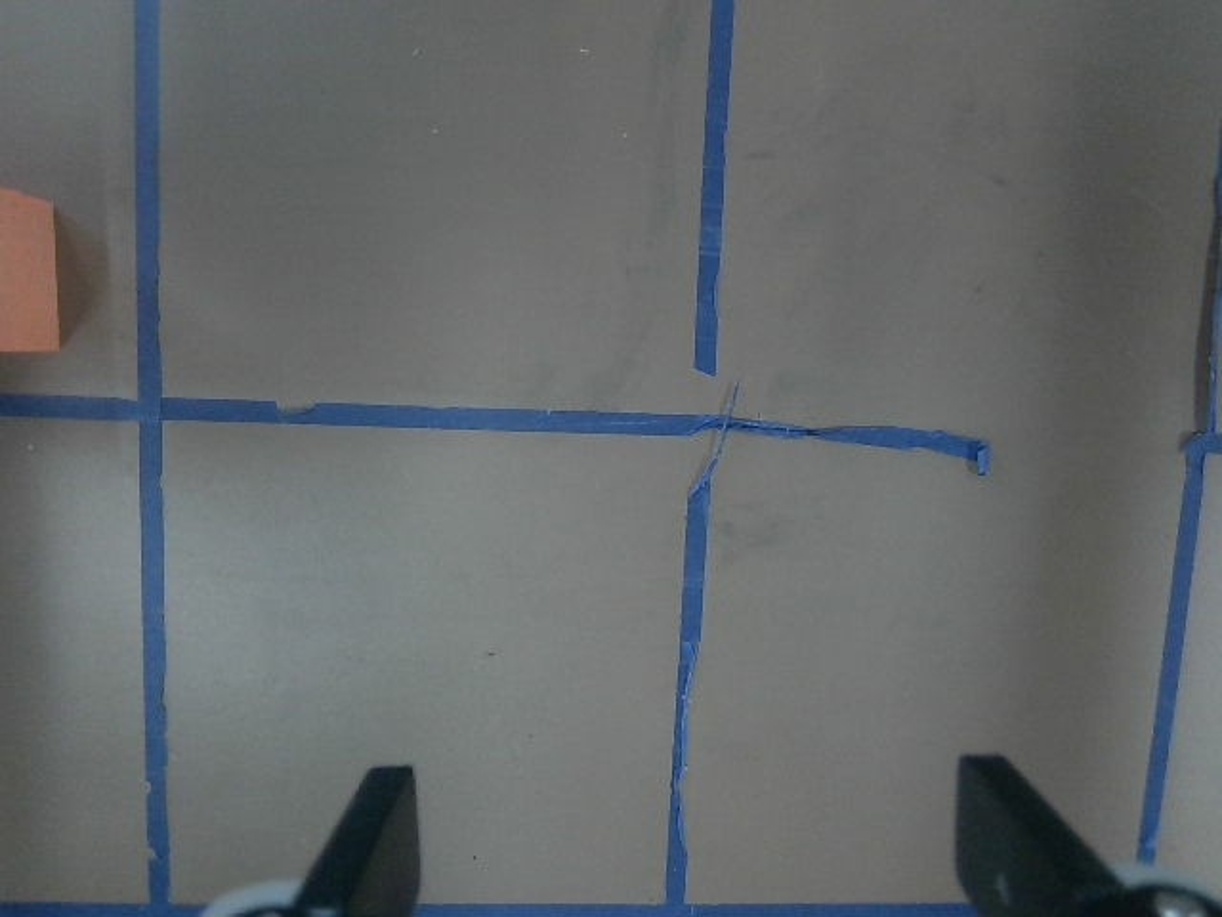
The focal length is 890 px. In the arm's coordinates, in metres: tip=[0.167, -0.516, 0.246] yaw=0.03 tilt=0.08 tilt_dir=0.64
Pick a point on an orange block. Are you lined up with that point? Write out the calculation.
Orange block: pixel (27, 218)
Spot straight below the gripper: (609, 556)
Offset right in the image ≈ -0.237 m
Offset up in the image ≈ 0.153 m
Image right, in the arm's axes = (cos(yaw), sin(yaw)) = (cos(0.03), sin(0.03)) = (1.000, 0.030)
Image up, in the arm's axes = (-sin(yaw), cos(yaw)) = (-0.030, 1.000)
Move = offset right × image right + offset up × image up = -0.237 × (1.000, 0.030) + 0.153 × (-0.030, 1.000) = (-0.242, 0.146) m
Target = tip + move = (0.167, -0.516) + (-0.242, 0.146) = (-0.075, -0.370) m
Distance to move = √((-0.242)² + 0.146²) = 0.283 m
Lined up (within 0.02 m)? 0.283 ≥ 0.02, so no
